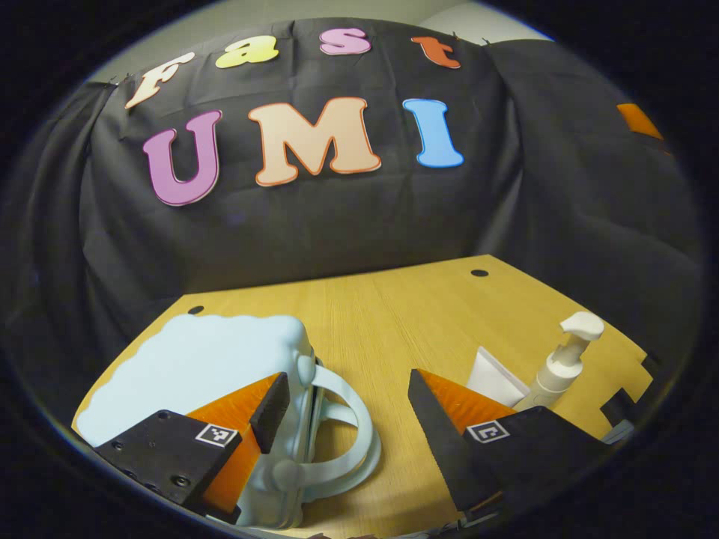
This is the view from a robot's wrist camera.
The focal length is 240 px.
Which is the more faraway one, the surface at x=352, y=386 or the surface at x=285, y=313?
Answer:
the surface at x=285, y=313
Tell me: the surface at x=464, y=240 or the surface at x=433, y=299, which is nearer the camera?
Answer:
the surface at x=433, y=299
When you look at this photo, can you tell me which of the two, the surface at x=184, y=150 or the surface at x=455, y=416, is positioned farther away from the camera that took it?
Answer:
the surface at x=184, y=150
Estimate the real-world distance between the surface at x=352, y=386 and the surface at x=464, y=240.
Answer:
65.1 centimetres
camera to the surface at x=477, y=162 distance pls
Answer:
65.2 centimetres
